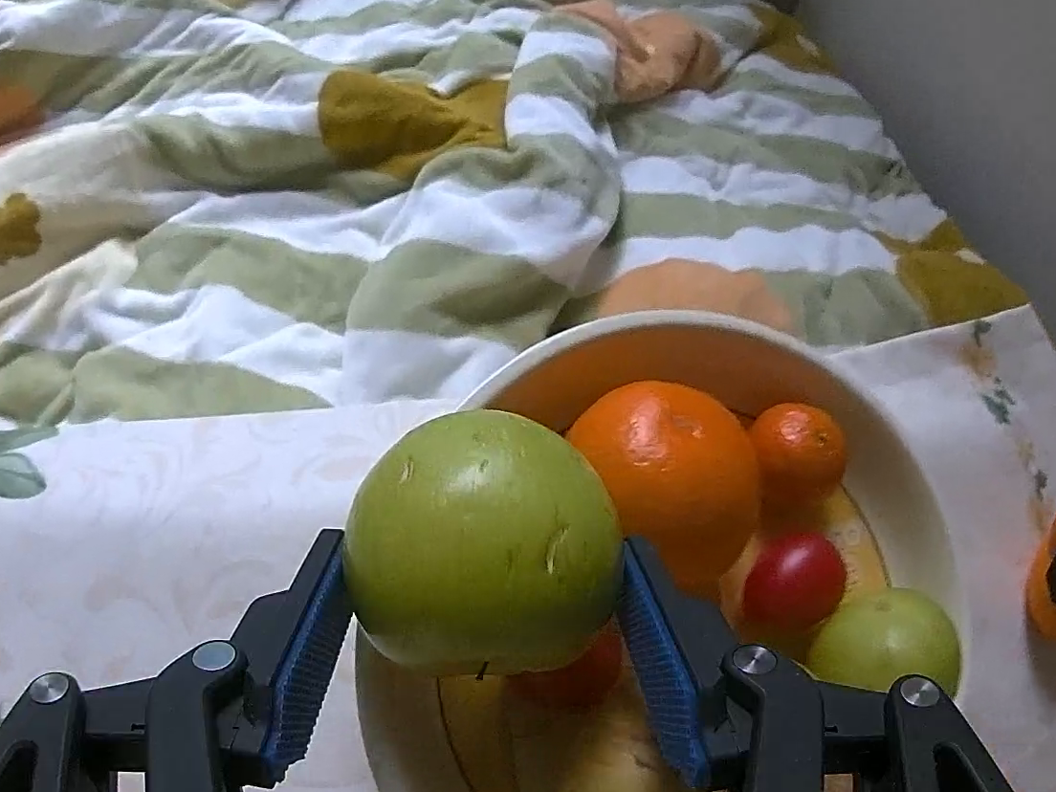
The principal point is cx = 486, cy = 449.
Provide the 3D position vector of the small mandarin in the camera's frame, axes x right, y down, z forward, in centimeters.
9.5, 1.6, 16.2
